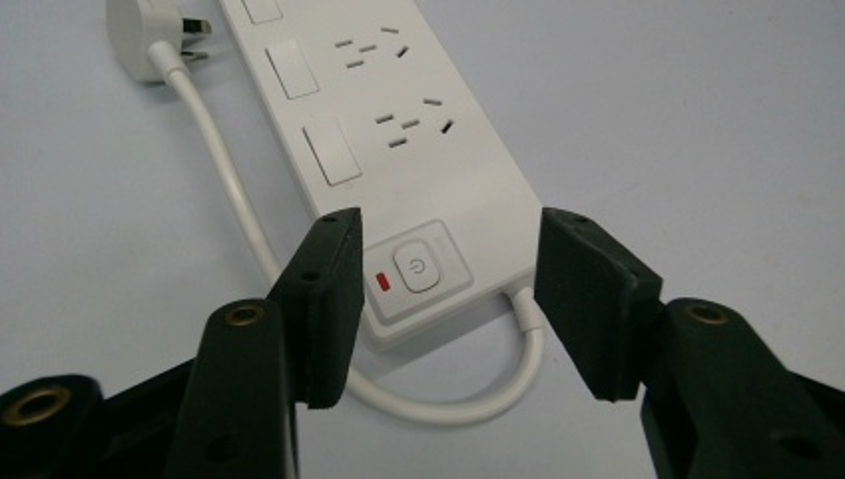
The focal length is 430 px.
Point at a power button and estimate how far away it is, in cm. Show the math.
Location: (417, 268)
Edges: (407, 244), (428, 287)
Apparent span = √((428 − 407)² + (287 − 244)²) = 48 px
Actual span ≈ 1.8 cm
Distance = focal length × actual span / apparent span = 430 × 1.8 / 48 = 16.1 cm
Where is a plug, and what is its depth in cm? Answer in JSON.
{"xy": [140, 34], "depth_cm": 17.6}
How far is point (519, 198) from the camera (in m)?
0.179
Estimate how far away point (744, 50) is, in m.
0.273
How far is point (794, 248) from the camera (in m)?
0.220
